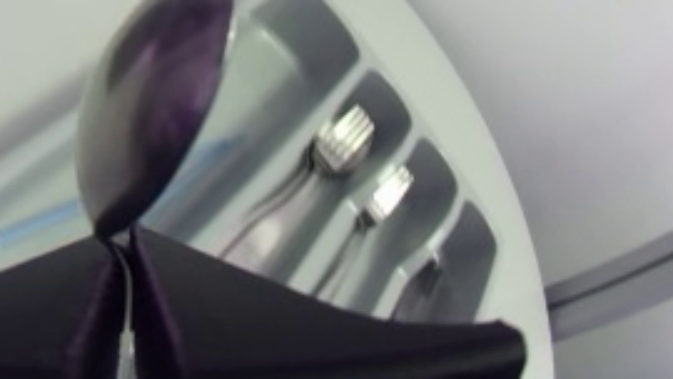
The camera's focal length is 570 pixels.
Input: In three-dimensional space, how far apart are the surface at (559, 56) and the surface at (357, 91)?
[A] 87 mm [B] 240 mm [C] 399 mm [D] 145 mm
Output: [C] 399 mm
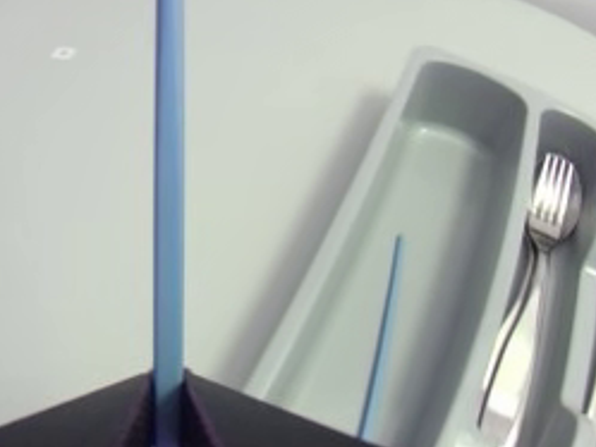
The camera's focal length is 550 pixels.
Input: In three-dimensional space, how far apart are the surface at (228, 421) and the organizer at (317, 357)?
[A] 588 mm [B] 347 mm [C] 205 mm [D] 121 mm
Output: [C] 205 mm
